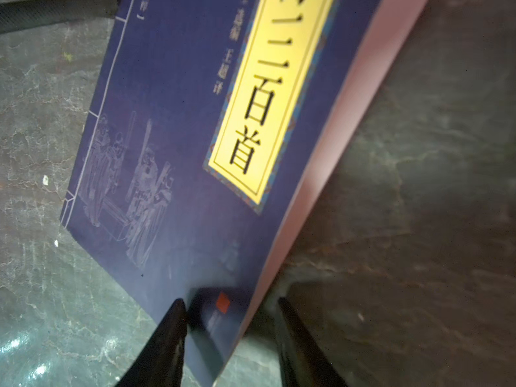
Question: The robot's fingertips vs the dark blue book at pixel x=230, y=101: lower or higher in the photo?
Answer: In the photo, the robot's fingertips appear lower than the dark blue book at pixel x=230, y=101.

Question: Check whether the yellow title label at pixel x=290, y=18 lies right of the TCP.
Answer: Yes.

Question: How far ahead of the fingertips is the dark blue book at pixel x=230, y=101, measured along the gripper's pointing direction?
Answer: Projected onto the approach axis, the distance from the fingertips to the dark blue book at pixel x=230, y=101 comes to 29 mm.

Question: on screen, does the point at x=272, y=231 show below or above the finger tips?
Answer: The point at x=272, y=231 appears above the finger tips in the photo.

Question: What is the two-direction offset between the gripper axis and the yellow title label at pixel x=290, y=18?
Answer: The sideways and vertical offset from the gripper's axis to the yellow title label at pixel x=290, y=18 is 19 mm right and 102 mm up.

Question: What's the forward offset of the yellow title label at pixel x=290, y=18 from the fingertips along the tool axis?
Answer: To be level with the yellow title label at pixel x=290, y=18, the gripper must still advance 25 mm.

